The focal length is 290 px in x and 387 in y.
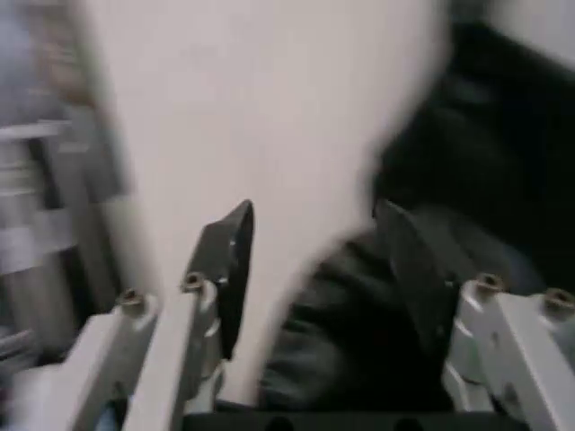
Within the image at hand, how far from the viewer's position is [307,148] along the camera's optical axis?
51.8cm

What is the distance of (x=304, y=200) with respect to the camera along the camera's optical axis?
0.544 meters

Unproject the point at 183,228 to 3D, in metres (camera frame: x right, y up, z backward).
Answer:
(-0.246, -0.018, -0.724)

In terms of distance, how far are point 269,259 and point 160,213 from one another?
0.329m

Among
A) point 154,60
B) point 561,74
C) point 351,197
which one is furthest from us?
point 154,60

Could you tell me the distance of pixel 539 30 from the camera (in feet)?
1.105

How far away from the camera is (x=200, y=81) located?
0.600 meters

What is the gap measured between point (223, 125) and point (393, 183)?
35.0 cm

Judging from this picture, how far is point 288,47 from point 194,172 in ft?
1.005

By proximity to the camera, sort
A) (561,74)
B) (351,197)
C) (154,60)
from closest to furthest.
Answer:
(561,74) < (351,197) < (154,60)

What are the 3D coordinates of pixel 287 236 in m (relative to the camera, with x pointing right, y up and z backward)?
(0.008, -0.027, -0.580)

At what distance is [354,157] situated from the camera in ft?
1.578

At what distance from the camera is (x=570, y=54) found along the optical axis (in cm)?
32.8

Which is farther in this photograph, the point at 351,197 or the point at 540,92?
the point at 351,197

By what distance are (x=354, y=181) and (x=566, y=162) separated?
0.854 feet

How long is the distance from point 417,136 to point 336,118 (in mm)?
135

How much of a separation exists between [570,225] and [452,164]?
0.134 meters

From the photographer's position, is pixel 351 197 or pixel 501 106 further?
pixel 351 197

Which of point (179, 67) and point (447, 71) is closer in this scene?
point (447, 71)

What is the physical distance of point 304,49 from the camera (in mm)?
483

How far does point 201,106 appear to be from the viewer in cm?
61.3

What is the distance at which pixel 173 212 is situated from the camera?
72.9 centimetres

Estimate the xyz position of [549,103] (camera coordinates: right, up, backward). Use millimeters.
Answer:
(302, 98, -326)
